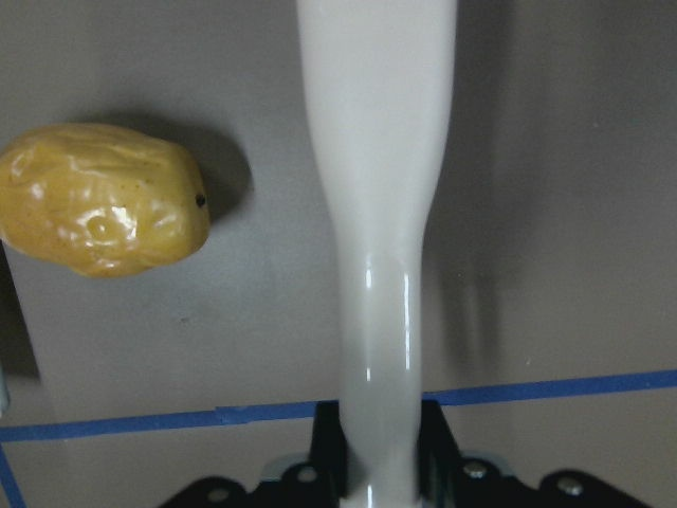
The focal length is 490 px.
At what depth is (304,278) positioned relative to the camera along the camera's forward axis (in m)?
0.24

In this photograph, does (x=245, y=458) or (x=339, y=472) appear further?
(x=245, y=458)

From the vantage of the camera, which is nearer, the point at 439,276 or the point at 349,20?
the point at 349,20

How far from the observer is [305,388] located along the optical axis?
0.26 meters

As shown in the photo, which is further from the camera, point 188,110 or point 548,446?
point 548,446

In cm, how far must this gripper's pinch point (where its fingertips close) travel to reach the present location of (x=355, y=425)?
3.4

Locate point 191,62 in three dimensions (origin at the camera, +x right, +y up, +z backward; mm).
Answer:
(-66, 81, -210)

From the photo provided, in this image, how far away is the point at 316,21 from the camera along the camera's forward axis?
0.378 ft

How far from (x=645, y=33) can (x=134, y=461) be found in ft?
1.08

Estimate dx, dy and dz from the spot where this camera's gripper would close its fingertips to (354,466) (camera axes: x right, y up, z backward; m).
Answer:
(-0.008, 0.003, 0.030)

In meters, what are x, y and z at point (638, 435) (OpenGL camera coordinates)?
(0.152, -0.096, -0.252)

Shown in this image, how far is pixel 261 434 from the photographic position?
0.27 metres

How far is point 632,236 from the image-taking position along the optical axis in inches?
8.71

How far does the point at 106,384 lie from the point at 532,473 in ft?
0.77

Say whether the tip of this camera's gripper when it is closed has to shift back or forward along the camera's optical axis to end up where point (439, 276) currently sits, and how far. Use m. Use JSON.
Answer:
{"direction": "forward", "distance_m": 0.073}

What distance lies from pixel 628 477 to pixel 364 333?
0.733 feet

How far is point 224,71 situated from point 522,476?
9.97 inches

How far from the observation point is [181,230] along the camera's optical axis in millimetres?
188

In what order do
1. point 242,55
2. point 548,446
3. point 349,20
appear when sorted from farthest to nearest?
point 548,446, point 242,55, point 349,20

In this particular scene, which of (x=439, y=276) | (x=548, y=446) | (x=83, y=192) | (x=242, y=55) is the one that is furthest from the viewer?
(x=548, y=446)

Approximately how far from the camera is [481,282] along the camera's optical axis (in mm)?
232

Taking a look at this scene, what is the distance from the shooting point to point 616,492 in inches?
4.07

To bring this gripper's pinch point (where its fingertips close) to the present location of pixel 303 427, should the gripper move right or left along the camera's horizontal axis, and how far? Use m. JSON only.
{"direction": "left", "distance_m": 0.033}

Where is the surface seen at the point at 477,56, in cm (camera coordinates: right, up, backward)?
(5.5, 8.0, -20.2)

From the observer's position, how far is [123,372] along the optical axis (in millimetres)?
259

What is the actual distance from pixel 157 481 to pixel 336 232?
230 millimetres
